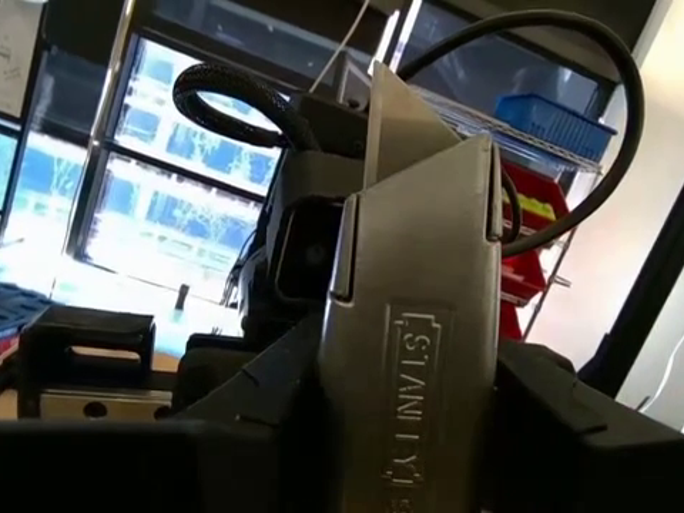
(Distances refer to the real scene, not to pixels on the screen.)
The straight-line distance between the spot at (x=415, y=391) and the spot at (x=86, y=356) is 0.4 feet.
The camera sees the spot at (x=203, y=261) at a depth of 8.7 feet.
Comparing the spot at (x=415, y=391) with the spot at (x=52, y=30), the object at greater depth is the spot at (x=52, y=30).
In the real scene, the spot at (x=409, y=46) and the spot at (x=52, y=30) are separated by 5.8 feet, point to point.
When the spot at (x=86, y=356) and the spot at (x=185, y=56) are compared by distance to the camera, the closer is the spot at (x=86, y=356).
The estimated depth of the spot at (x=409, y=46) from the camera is 7.5 feet.
